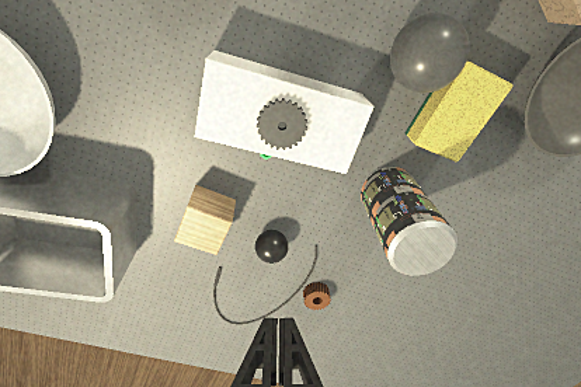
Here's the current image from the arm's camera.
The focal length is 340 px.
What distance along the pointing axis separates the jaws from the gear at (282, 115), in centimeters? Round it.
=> about 22 cm
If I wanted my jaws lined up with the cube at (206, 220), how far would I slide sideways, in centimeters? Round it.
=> left: 8 cm
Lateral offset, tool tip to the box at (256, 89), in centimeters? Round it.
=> left: 2 cm
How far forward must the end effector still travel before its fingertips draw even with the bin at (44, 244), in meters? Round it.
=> about 0.26 m
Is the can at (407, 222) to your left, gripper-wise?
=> nope
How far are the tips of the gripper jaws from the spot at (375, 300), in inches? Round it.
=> about 17 in
